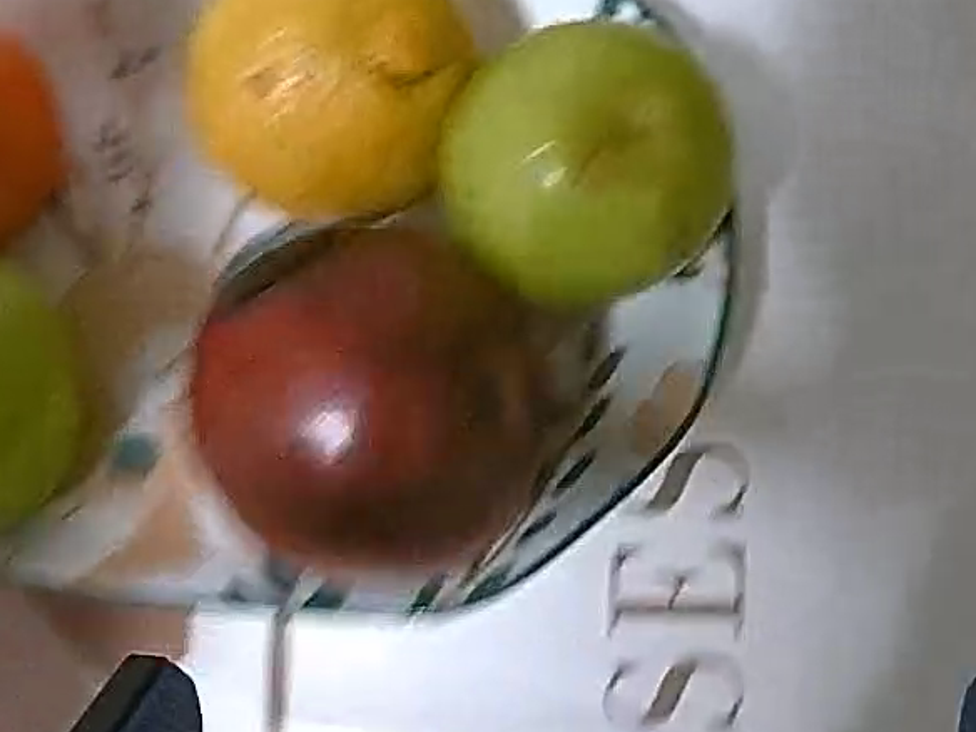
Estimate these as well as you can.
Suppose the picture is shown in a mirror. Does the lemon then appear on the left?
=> no
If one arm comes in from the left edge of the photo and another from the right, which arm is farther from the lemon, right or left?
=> right
